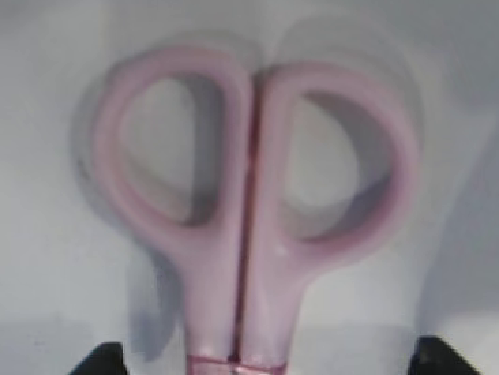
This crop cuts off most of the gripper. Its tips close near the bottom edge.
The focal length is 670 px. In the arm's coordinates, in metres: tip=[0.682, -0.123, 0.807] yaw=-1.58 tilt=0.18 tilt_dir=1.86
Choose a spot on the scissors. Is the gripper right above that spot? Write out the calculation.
Scissors: at (239, 278)
Spot straight below the gripper: (263, 360)
Offset right in the image ≈ -0.003 m
Offset up in the image ≈ 0.019 m
Image right, in the arm's axes = (cos(yaw), sin(yaw)) = (cos(-1.58), sin(-1.58)) = (-0.009, -1.000)
Image up, in the arm's axes = (-sin(yaw), cos(yaw)) = (1.000, -0.009)
Move = offset right * image right + offset up * image up = -0.003 * (-0.009, -1.000) + 0.019 * (1.000, -0.009) = (0.019, 0.003) m
Target = tip + move = (0.682, -0.123) + (0.019, 0.003) = (0.701, -0.120) m
Length of the move = sqrt(0.019^2 + 0.003^2) = 0.019 m
Lined up (within 0.02 m)? 0.019 < 0.02, so yes
